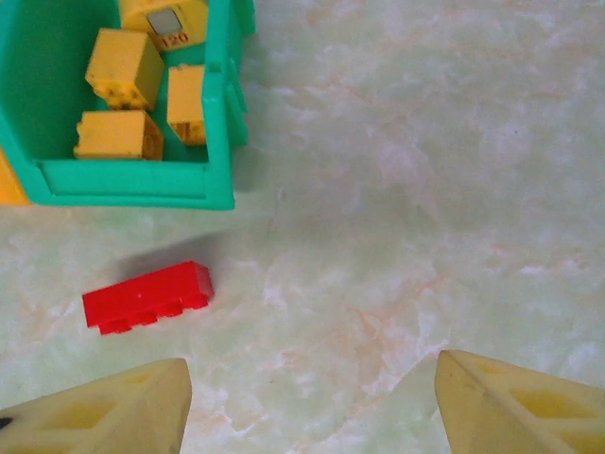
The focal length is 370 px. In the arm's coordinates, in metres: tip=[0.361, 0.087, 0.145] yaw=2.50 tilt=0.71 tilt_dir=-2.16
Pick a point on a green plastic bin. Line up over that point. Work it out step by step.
Green plastic bin: at (47, 37)
Spot straight below the gripper: (322, 348)
Error right in the image ≈ -0.150 m
Error up in the image ≈ 0.175 m
Image right, in the arm's axes = (cos(yaw), sin(yaw)) = (cos(2.50), sin(2.50)) = (-0.801, 0.598)
Image up, in the arm's axes = (-sin(yaw), cos(yaw)) = (-0.598, -0.801)
Move = error right × image right + error up × image up = -0.150 × (-0.801, 0.598) + 0.175 × (-0.598, -0.801) = (0.016, -0.230) m
Goal = tip + move = (0.361, 0.087) + (0.016, -0.230) = (0.377, -0.143) m
Distance to move = √(0.016² + (-0.230)²) = 0.231 m
Lined up before the move (within 0.02 m)? 0.231 ≥ 0.02, so no
